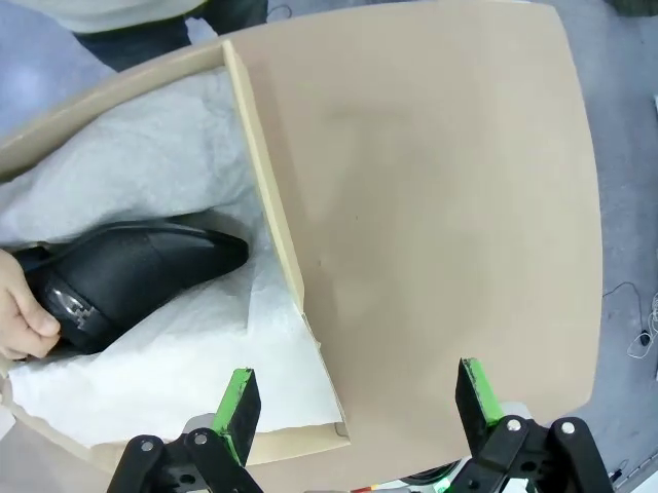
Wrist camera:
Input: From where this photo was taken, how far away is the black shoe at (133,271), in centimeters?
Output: 28.7 centimeters
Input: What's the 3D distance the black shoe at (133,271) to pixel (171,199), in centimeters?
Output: 7.0 centimeters
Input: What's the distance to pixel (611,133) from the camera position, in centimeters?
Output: 125.8 centimeters
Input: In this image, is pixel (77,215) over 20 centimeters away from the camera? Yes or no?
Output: yes
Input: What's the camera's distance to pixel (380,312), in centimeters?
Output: 40.4 centimeters
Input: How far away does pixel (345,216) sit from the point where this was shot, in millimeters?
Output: 379 millimeters
